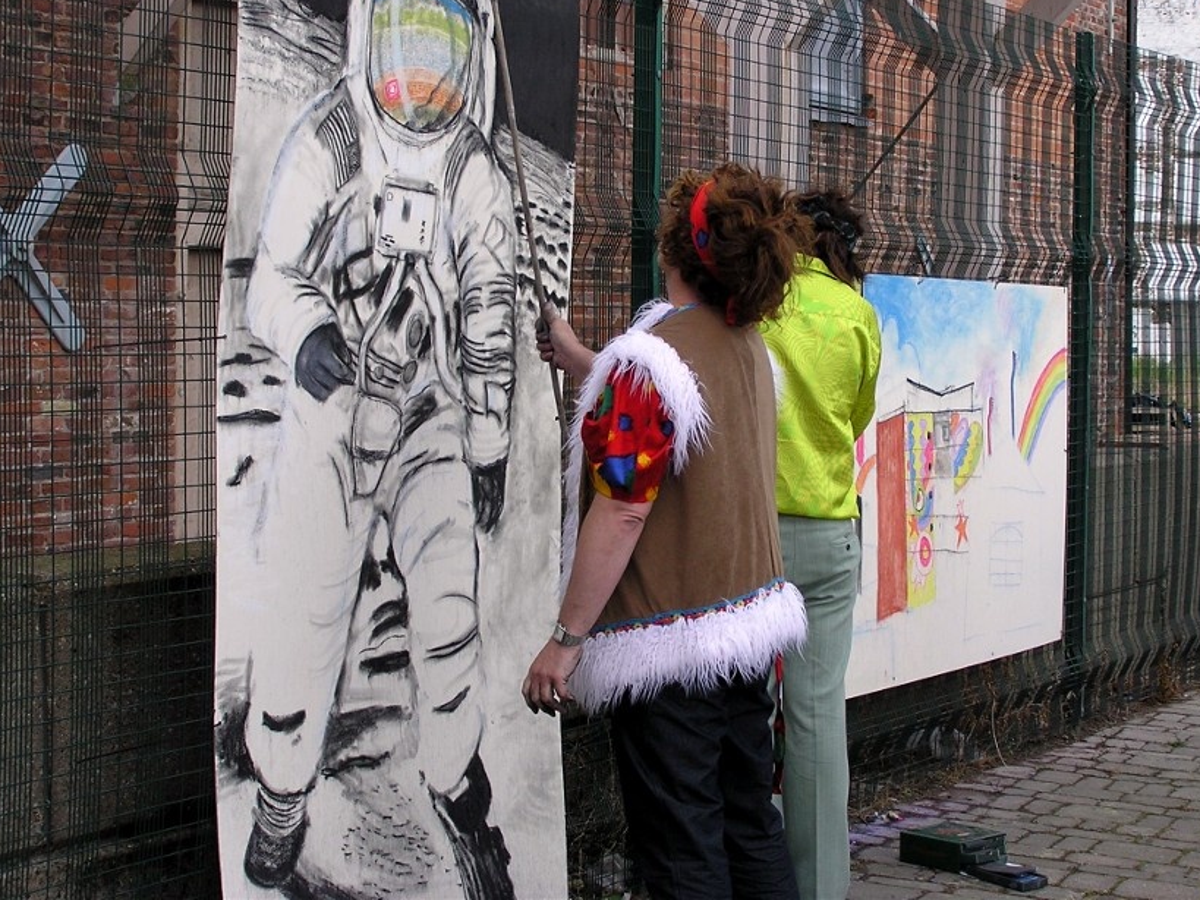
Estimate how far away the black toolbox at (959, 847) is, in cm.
520.7
